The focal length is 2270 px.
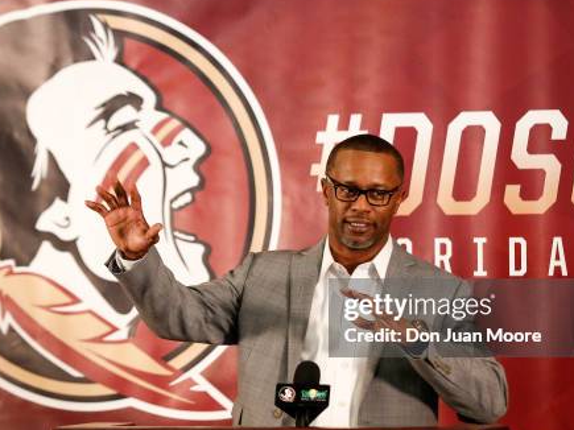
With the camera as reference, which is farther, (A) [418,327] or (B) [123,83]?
(B) [123,83]

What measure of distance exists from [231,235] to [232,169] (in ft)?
0.73

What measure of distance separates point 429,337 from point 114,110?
365 cm

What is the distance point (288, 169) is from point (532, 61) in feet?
2.93

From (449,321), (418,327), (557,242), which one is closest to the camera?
(418,327)

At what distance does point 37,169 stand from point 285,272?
84.3 inches

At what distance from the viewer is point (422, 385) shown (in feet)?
17.9

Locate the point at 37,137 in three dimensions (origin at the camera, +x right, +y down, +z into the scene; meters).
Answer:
(-0.86, -0.27, 7.84)

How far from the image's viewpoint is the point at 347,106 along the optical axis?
7576 mm

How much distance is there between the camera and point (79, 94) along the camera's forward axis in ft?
25.8

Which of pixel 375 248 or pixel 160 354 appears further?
pixel 160 354

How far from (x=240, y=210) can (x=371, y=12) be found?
2.60 ft

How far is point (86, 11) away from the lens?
312 inches

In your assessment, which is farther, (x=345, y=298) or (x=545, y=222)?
(x=545, y=222)

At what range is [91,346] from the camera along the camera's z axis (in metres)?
7.71

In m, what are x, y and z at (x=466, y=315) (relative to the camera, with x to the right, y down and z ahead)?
(0.44, 0.25, 5.61)

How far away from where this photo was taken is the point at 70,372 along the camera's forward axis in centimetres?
770

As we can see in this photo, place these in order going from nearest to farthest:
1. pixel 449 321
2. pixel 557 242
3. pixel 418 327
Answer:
pixel 418 327 < pixel 449 321 < pixel 557 242

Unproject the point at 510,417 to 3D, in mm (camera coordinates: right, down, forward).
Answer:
(703, 639, 7179)

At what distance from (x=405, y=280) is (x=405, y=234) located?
1636 millimetres

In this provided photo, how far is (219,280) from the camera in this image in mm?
6001

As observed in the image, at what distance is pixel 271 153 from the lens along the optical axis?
760cm

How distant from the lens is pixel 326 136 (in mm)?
7547
